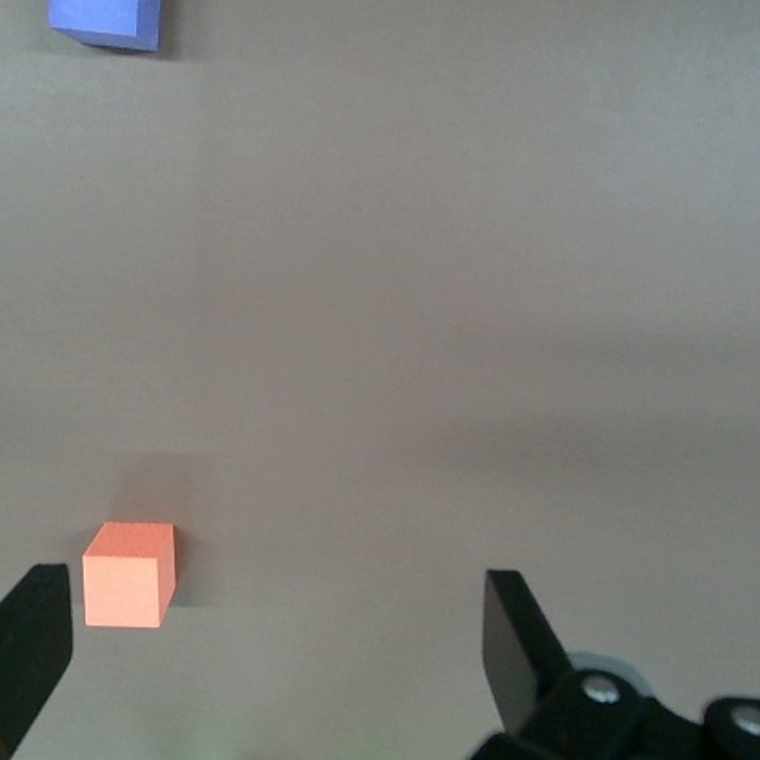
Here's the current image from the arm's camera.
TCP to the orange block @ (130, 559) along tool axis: 38.1 cm
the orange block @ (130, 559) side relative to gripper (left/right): left
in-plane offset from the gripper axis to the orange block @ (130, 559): left: 14.6 cm / down: 17.1 cm
